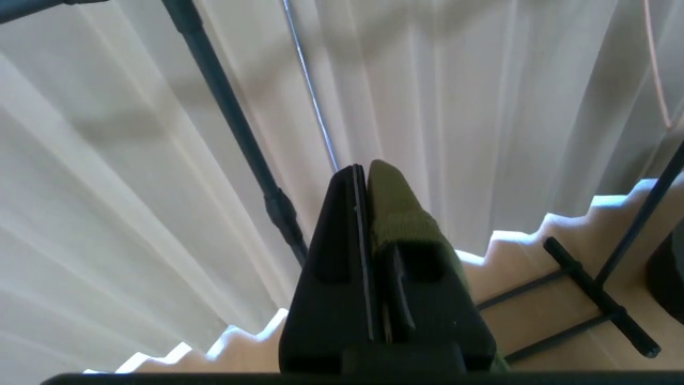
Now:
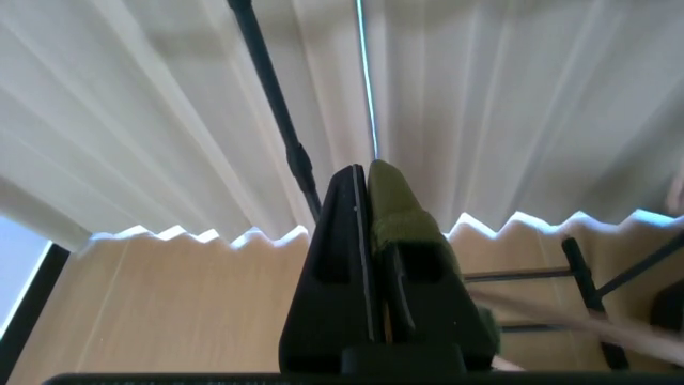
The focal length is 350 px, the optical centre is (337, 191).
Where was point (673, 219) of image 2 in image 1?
[626, 196]
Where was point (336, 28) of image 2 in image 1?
[280, 77]
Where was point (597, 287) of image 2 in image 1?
[594, 276]
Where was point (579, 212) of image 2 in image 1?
[549, 214]
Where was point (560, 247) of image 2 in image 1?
[544, 250]
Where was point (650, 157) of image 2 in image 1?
[591, 140]
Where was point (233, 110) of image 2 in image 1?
[185, 192]
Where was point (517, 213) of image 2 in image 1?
[495, 232]
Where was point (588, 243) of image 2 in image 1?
[567, 239]
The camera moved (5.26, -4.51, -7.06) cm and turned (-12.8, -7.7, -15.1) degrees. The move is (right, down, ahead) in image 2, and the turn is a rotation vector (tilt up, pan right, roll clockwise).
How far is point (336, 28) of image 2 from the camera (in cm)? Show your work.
Same point in image 1: (280, 77)
Lens distortion: small
Corrected for the turn = (280, 77) rotated by (12.8, 7.7, 15.1) degrees = (369, -22)
Shift in y = -22 - 28 = -50 px
Pixels from centre = -22 - 191 = -213 px
Depth = (focal length * move down - pixels from centre * move ahead) / shift = (350 * (-4.51) - (-213) * (-7.06)) / (-50) = (-1578.5 - 1503.78) / (-50) = -3082.28 / (-50) = 61.6 cm
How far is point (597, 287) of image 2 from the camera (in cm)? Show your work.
Same point in image 1: (594, 276)
Lens distortion: small
Corrected for the turn = (594, 276) rotated by (12.8, 7.7, 15.1) degrees = (634, 275)
Shift in x = 634 - 597 = 37 px
Pixels from centre = 634 - 337 = 297 px
Depth = (focal length * move right - pixels from centre * move ahead) / shift = (350 * 5.26 - 297 * (-7.06)) / 37 = (1841 - (-2096.82)) / 37 = 3937.82 / 37 = 106.4 cm
